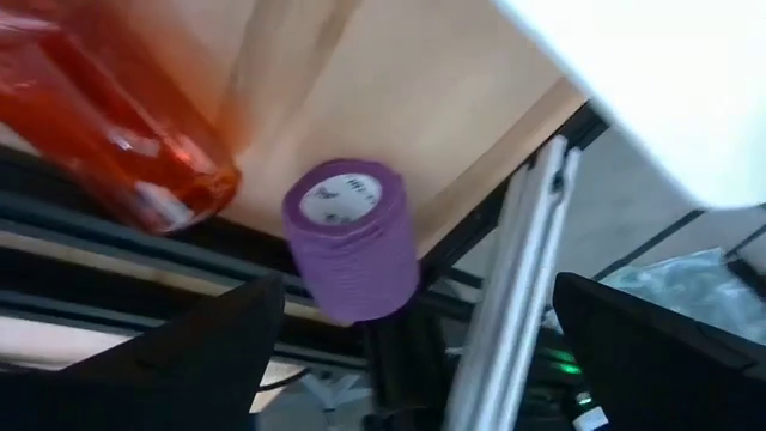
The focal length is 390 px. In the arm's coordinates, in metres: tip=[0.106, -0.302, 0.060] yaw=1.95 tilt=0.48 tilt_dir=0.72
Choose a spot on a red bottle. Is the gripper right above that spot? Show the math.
Red bottle: pixel (114, 132)
Where the gripper would land: (398, 199)
Error right in the image ~ -0.083 m
Error up in the image ~ 0.030 m
Image right, in the arm's axes = (cos(yaw), sin(yaw)) = (cos(1.95), sin(1.95)) = (-0.370, 0.929)
Image up, in the arm's axes = (-sin(yaw), cos(yaw)) = (-0.929, -0.370)
Move = error right * image right + error up * image up = -0.083 * (-0.370, 0.929) + 0.030 * (-0.929, -0.370) = (0.003, -0.088) m
Target = tip + move = (0.106, -0.302) + (0.003, -0.088) = (0.109, -0.390) m
Distance to move = sqrt(0.003**2 + (-0.088)**2) = 0.088 m
Lined up (within 0.02 m)? 0.088 >= 0.02, so no
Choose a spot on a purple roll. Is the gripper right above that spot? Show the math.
Purple roll: pixel (351, 240)
Where the gripper would land: (398, 199)
Error right in the image ~ -0.017 m
Error up in the image ~ -0.003 m
Image right, in the arm's axes = (cos(yaw), sin(yaw)) = (cos(1.95), sin(1.95)) = (-0.370, 0.929)
Image up, in the arm's axes = (-sin(yaw), cos(yaw)) = (-0.929, -0.370)
Move = error right * image right + error up * image up = -0.017 * (-0.370, 0.929) + (-0.003) * (-0.929, -0.370) = (0.009, -0.015) m
Target = tip + move = (0.106, -0.302) + (0.009, -0.015) = (0.115, -0.317) m
Distance to move = sqrt(0.009**2 + (-0.015)**2) = 0.017 m
Lined up (within 0.02 m)? 0.017 < 0.02, so yes
